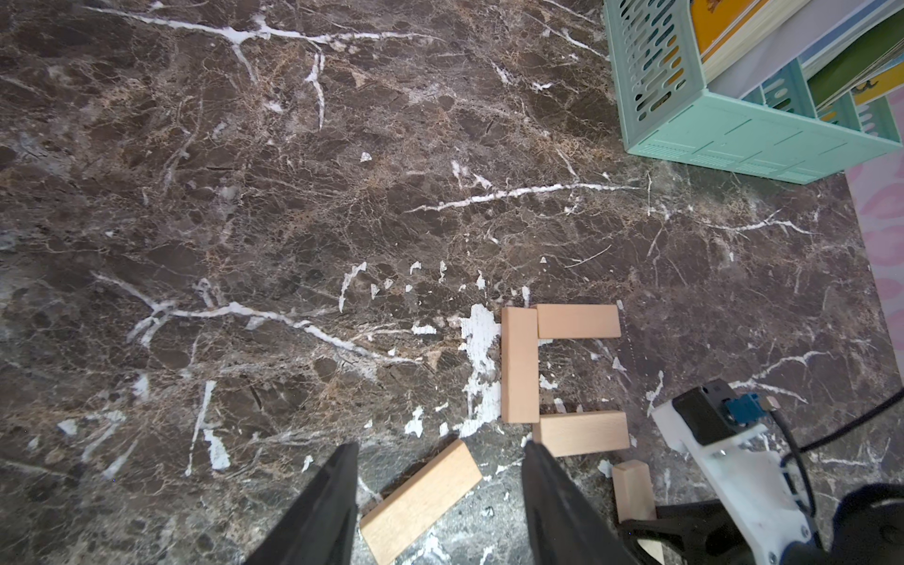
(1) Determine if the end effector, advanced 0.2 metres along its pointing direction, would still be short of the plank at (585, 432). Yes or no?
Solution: No.
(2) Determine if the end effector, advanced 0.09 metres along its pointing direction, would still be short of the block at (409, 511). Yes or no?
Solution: No.
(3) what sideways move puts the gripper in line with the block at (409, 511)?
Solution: About 0.022 metres left, I think.
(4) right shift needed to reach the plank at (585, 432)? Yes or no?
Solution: Yes.
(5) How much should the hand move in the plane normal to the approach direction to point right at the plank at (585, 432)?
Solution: It's 0.123 metres right and 0.140 metres down.
